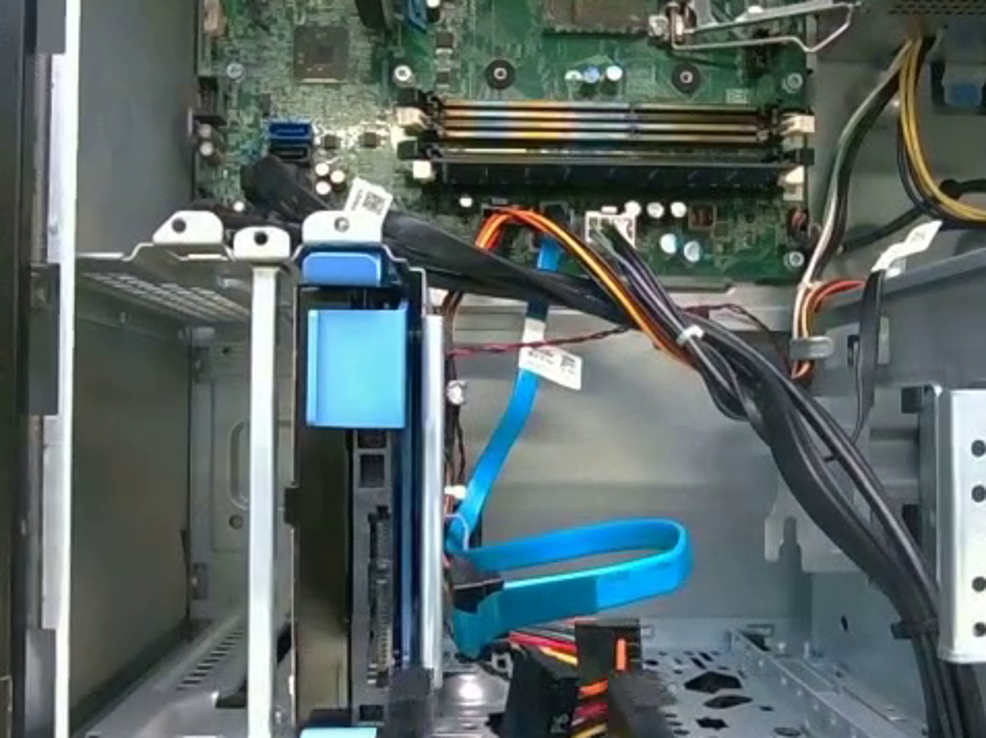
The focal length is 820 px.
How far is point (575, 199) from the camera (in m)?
0.317
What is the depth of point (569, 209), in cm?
31.3
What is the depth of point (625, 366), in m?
0.346
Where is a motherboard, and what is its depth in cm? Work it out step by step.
Location: (464, 48)
Edge pixels: (199, 84), (807, 84)
Size in the image = 807 - 199 = 608 px
True size: about 24.0 cm
Distance from the camera = focal length * true size / size in the image = 820 * 24.0 / 608 = 32.4 cm
